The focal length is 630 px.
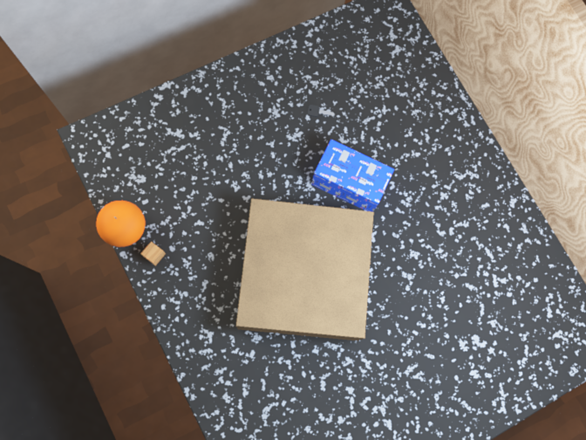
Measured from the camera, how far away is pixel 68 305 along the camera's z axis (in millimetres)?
1938

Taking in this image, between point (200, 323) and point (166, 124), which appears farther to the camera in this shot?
point (166, 124)

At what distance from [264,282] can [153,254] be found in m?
0.211

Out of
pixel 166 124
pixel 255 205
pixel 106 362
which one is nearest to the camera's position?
pixel 255 205

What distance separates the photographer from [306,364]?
1121mm

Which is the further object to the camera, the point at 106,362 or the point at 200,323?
the point at 106,362

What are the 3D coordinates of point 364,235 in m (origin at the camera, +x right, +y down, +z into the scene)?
(0.124, 0.027, 1.096)

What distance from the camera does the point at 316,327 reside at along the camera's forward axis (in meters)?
1.054

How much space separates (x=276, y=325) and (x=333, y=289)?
11.3cm

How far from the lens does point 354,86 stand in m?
1.254

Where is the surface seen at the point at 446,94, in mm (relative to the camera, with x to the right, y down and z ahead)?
(309, -252, 1258)

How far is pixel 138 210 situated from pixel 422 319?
1.793ft

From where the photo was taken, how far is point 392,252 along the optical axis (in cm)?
117.6

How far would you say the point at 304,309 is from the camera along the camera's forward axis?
1.061 m

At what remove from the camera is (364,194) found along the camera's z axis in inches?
44.34

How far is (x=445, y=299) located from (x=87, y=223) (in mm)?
1256

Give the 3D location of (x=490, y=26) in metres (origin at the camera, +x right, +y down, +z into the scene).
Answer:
(0.344, -0.336, 1.083)

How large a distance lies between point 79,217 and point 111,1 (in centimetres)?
92.6

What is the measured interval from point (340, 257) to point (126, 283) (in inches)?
41.96

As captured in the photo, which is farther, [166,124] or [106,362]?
[106,362]

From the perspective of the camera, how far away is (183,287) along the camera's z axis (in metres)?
1.144

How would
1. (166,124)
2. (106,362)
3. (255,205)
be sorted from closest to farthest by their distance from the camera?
(255,205) → (166,124) → (106,362)

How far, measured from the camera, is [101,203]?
1175mm
